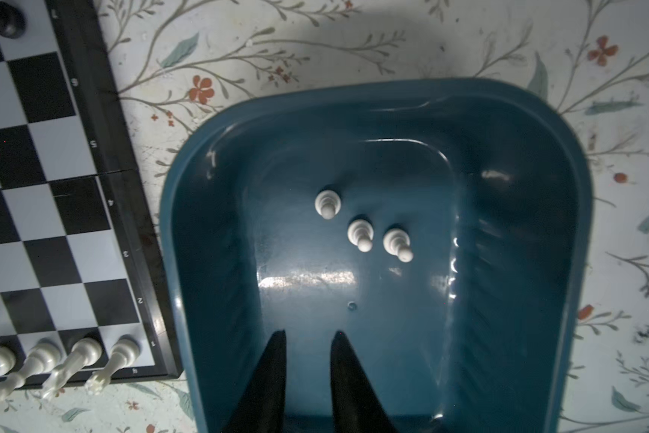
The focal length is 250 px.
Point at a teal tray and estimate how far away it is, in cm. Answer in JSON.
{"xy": [180, 255], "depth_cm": 10.7}
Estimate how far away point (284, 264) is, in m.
0.17
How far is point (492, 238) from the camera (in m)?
0.14
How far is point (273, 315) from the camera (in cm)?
17.9
